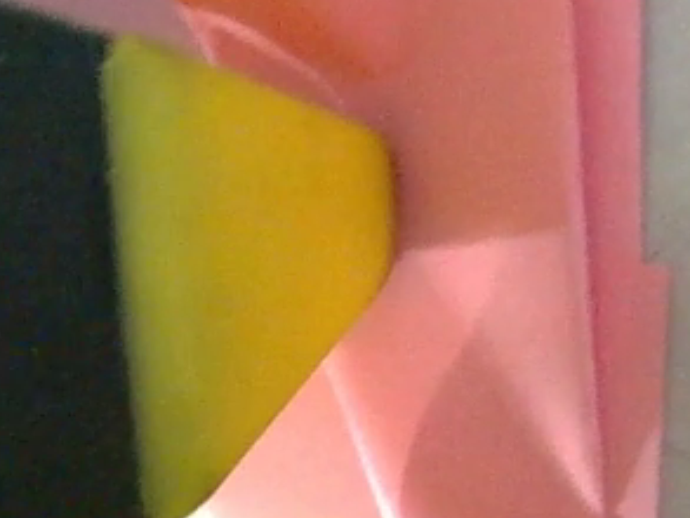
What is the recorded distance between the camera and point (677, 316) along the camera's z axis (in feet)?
0.265

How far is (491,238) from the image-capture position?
89mm

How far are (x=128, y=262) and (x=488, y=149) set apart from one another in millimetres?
40

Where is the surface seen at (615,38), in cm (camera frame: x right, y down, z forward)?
(2.2, -1.8, 7.7)

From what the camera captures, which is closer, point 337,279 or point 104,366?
point 104,366

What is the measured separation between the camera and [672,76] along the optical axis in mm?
75

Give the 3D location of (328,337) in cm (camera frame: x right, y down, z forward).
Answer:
(-0.1, 0.7, 8.1)

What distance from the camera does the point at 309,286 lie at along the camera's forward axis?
77mm

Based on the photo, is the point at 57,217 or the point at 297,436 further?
the point at 297,436

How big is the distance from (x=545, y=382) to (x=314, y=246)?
29 millimetres

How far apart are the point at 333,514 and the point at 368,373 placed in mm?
22

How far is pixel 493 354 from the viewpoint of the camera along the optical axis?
9.3 cm

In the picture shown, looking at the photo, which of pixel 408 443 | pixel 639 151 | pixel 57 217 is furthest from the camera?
pixel 408 443

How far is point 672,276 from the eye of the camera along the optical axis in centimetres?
8.0

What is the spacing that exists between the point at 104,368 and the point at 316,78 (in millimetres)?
46

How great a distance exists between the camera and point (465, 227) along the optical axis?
0.091 metres

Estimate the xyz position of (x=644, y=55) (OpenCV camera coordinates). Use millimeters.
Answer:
(24, -17, 76)

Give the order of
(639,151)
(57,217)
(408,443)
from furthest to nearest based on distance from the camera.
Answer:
(408,443) → (639,151) → (57,217)

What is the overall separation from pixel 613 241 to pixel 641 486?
2.4 centimetres

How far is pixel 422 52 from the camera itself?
3.46 inches

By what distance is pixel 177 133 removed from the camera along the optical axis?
0.197ft

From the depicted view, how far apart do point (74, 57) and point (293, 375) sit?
0.032 meters
